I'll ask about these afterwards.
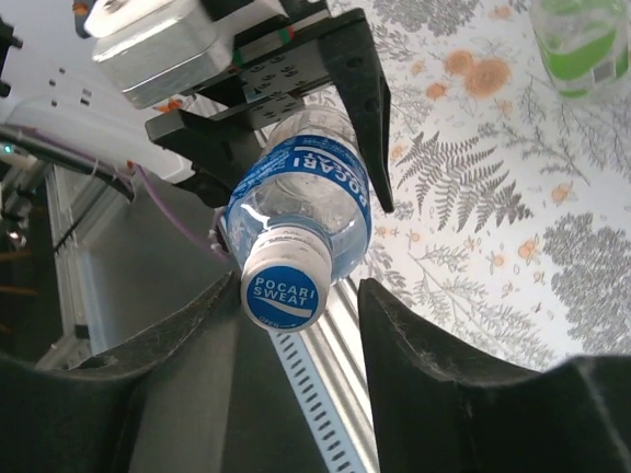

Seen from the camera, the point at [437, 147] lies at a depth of forty-eight centimetres.
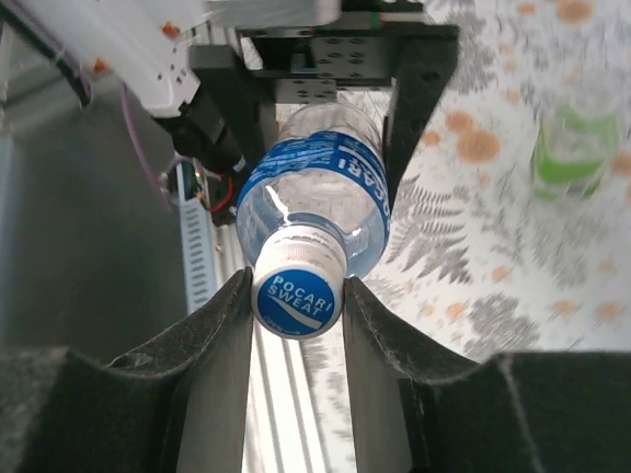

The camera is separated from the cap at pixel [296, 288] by thirteen centimetres.
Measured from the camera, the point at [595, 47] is fifty-one centimetres away.
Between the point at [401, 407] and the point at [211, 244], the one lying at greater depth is the point at [211, 244].
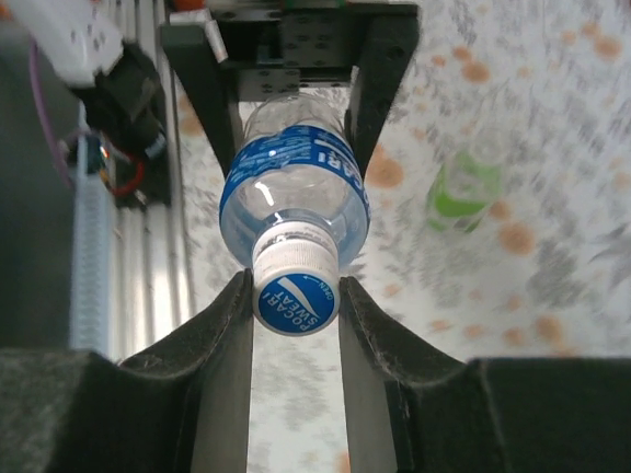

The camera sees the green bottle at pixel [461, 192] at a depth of forty-two centimetres.
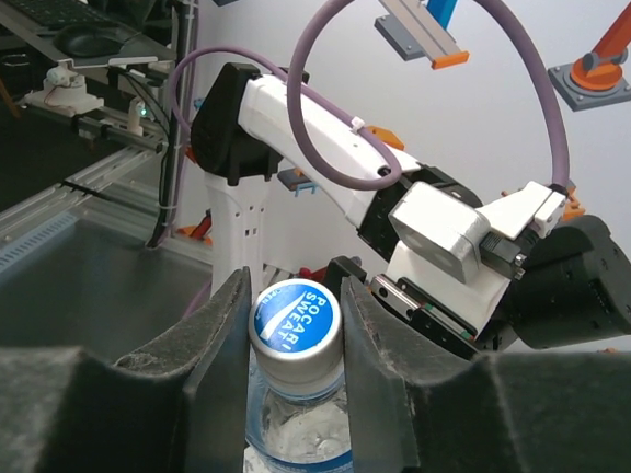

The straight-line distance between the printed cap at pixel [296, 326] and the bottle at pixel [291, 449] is five centimetres.
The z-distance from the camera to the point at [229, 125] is forty-one centimetres.
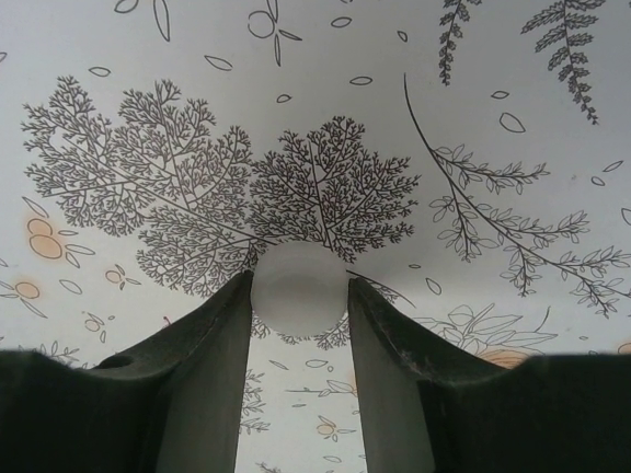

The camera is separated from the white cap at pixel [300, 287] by fourteen centimetres.
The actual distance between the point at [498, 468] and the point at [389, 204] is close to ten centimetres.
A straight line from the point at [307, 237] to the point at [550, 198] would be eight centimetres long.
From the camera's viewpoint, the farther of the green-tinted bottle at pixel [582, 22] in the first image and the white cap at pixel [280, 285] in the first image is the green-tinted bottle.
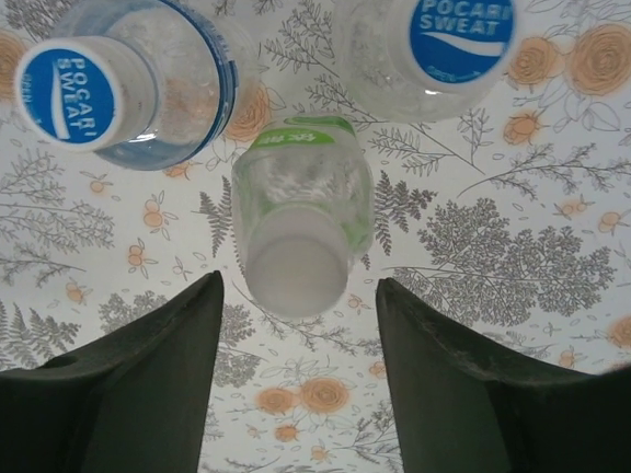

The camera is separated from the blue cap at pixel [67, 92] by eleven centimetres.
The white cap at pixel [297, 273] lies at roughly thirteen centimetres from the camera.
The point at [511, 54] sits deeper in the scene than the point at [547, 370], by three centimetres.
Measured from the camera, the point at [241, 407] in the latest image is thirty-seven centimetres away.
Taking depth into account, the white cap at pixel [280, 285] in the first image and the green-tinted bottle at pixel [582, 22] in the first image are thirty-one centimetres apart.
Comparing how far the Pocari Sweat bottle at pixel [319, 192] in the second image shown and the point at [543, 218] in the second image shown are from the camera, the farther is the point at [543, 218] in the second image shown.
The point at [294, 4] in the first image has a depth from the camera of twenty-one centimetres.
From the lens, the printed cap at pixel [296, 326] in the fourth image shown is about twelve centimetres away.
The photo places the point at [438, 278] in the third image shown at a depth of forty-nine centimetres.
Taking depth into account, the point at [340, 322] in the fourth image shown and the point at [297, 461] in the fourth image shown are five centimetres apart.
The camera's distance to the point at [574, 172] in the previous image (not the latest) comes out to thirteen centimetres.
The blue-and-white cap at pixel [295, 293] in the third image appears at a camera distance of twelve centimetres.
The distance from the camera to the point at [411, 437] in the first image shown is eight centimetres.
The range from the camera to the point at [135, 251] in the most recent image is thirty-one centimetres.
